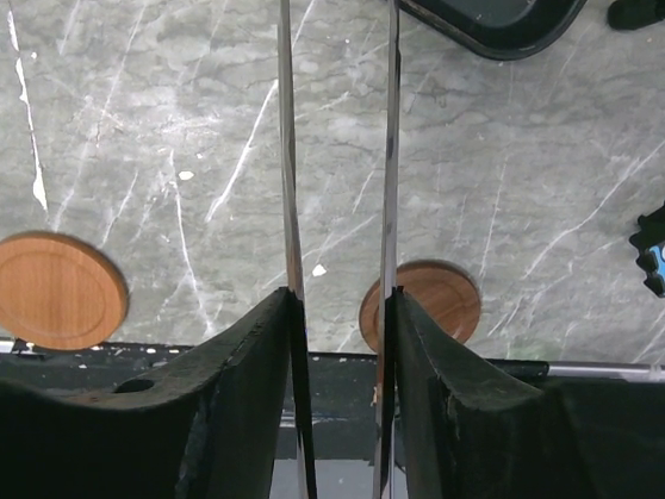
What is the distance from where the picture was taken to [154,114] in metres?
0.271

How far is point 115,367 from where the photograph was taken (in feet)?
1.172

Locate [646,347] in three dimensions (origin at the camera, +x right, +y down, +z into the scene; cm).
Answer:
(26.5, 8.2, 37.9)

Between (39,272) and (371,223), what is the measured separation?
216 millimetres

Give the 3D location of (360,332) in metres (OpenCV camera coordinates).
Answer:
(0.021, 0.063, 0.355)

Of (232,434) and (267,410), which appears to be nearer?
(232,434)

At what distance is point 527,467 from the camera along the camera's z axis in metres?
0.036

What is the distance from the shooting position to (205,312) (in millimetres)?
340

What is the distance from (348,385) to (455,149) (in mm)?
202

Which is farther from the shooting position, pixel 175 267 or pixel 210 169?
pixel 175 267

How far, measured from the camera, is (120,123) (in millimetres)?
273

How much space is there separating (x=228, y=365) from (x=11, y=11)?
0.837 ft

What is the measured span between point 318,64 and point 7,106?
17.3 centimetres

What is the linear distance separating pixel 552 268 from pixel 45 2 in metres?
0.349

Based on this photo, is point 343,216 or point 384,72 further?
point 343,216

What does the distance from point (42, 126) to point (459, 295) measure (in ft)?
0.929

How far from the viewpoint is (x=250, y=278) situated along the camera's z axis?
0.327 metres

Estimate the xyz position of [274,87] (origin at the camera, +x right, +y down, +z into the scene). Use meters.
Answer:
(-0.033, -0.092, 0.266)

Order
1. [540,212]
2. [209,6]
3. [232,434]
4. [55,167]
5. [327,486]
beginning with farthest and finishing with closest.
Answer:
[327,486] > [540,212] > [55,167] > [209,6] > [232,434]

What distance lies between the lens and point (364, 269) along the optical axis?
0.328 metres

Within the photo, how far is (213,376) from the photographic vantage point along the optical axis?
0.266 ft

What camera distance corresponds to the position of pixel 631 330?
0.369 metres

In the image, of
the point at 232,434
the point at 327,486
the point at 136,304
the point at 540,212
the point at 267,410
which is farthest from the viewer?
the point at 327,486
